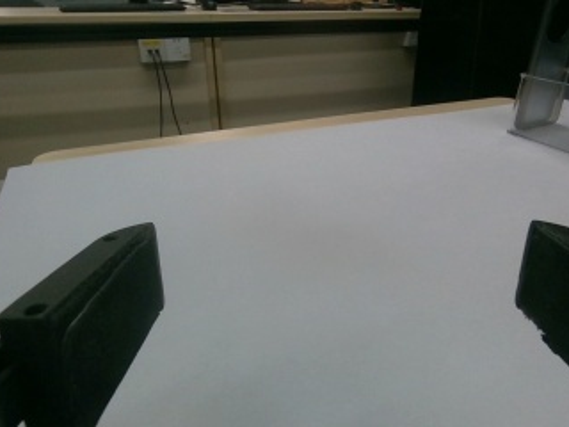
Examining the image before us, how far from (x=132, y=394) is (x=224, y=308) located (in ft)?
0.211

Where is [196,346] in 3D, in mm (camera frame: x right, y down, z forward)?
(-46, 69, 203)

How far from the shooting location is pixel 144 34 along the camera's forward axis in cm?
130.2

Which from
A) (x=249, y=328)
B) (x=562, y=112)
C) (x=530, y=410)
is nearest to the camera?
(x=530, y=410)

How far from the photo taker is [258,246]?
0.278 meters

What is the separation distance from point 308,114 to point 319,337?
162.8 cm

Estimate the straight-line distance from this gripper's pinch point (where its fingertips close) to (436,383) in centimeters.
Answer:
11.6

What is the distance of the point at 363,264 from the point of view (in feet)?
0.847

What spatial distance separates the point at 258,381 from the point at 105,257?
130mm

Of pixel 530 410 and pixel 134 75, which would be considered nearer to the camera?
pixel 530 410

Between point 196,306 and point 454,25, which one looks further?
point 454,25

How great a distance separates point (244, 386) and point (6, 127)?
4.829 feet

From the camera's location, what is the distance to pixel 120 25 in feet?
4.162

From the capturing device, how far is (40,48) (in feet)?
4.042

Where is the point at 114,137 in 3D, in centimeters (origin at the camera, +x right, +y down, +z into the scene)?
(-62.4, -27.8, 144.6)

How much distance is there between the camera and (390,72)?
71.77 inches

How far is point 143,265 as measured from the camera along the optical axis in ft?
0.284

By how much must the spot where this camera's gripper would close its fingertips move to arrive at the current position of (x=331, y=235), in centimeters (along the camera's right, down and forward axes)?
(2.1, 0.9, 17.5)

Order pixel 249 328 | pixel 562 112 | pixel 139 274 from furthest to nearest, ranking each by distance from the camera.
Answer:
pixel 562 112 > pixel 249 328 > pixel 139 274

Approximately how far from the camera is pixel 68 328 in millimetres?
62

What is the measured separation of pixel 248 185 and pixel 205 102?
4.170 ft

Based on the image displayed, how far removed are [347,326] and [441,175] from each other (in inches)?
9.10

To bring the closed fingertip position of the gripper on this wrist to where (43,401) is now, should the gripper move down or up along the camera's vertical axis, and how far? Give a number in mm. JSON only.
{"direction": "down", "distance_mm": 22}

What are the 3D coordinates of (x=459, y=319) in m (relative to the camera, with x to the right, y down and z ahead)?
(0.100, 0.060, 0.214)

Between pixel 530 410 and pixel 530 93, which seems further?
pixel 530 93

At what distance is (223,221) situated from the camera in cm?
30.7

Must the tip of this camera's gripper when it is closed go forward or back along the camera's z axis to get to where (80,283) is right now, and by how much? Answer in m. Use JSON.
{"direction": "back", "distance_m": 0.045}
